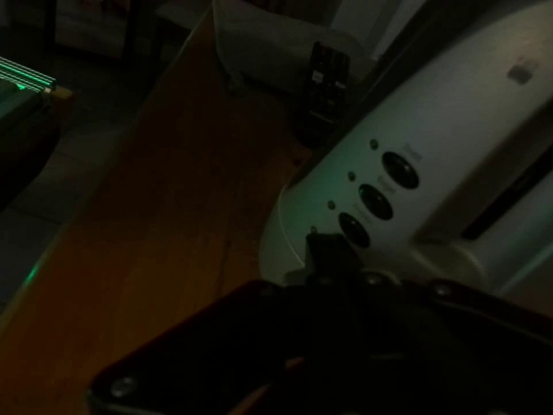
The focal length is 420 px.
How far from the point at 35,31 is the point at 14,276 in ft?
4.88

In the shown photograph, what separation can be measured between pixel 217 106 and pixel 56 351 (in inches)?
9.35

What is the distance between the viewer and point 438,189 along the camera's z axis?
14.7 centimetres

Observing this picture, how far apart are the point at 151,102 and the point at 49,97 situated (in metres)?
0.20

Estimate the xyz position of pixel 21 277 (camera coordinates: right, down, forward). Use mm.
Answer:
(-614, 168, 980)

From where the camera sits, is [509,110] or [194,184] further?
[194,184]

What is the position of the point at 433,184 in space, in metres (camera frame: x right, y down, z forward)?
(0.053, -0.008, 0.147)

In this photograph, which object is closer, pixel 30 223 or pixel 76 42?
pixel 30 223

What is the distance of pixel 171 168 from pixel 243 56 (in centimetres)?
20.4

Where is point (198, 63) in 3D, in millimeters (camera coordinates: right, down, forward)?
(-74, -136, 395)

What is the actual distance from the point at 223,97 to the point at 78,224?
0.648ft

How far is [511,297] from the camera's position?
156 mm

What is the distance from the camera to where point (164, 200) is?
0.24 meters

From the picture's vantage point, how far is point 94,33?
217.7 cm

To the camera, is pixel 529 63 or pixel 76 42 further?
pixel 76 42

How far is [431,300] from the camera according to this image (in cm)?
12.1

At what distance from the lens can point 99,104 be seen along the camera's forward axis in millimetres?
1697

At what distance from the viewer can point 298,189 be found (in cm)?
20.1

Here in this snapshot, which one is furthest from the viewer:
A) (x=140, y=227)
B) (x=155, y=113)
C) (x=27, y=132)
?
(x=27, y=132)

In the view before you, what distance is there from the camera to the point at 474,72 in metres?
0.14

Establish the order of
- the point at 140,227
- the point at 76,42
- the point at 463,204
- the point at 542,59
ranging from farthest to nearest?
the point at 76,42 → the point at 140,227 → the point at 463,204 → the point at 542,59

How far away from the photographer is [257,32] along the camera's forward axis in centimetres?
48.6
